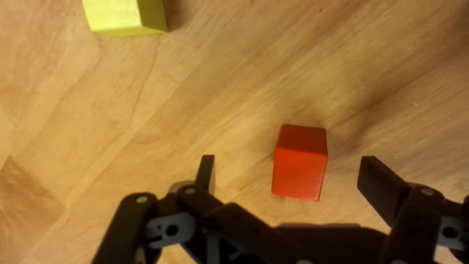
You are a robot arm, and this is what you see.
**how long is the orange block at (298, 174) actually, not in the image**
about 4.4 centimetres

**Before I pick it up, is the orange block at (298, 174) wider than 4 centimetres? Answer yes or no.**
no

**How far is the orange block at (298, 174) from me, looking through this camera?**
about 15.1 centimetres

